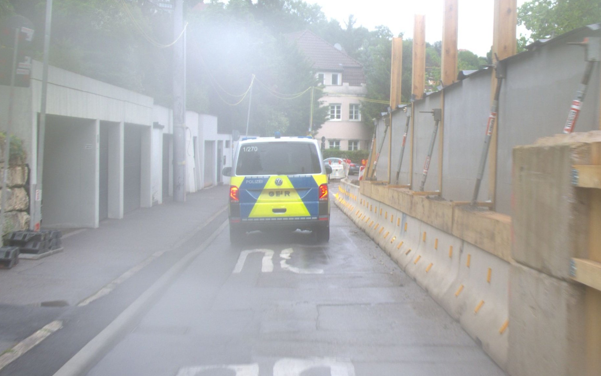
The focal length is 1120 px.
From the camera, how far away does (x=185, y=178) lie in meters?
37.6

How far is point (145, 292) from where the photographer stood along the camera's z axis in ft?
38.0

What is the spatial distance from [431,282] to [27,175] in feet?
21.8

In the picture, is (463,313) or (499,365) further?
(463,313)

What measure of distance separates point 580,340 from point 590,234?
0.59 m

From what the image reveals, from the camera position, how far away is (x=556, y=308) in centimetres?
683

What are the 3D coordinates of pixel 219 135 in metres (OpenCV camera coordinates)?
(-3.93, -2.53, 54.11)

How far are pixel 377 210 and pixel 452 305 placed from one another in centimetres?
1323

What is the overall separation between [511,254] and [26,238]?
823cm

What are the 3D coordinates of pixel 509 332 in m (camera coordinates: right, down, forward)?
(1.58, 1.08, 8.47)

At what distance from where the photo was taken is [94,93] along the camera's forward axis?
21411mm

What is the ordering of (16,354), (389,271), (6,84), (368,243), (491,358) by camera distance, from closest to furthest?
(16,354) < (491,358) < (389,271) < (6,84) < (368,243)

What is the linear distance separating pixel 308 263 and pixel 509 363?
773 centimetres

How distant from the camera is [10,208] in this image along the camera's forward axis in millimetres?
14048

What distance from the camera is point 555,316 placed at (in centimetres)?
681

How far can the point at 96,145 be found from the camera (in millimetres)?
22734

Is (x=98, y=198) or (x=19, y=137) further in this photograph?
(x=98, y=198)

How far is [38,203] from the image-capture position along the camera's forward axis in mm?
17071

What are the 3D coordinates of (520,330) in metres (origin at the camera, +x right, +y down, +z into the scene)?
(1.55, 0.99, 7.88)

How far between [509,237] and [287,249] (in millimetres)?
8481

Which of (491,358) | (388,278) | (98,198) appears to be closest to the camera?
(491,358)

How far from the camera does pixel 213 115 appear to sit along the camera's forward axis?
5164cm

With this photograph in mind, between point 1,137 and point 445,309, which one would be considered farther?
point 1,137
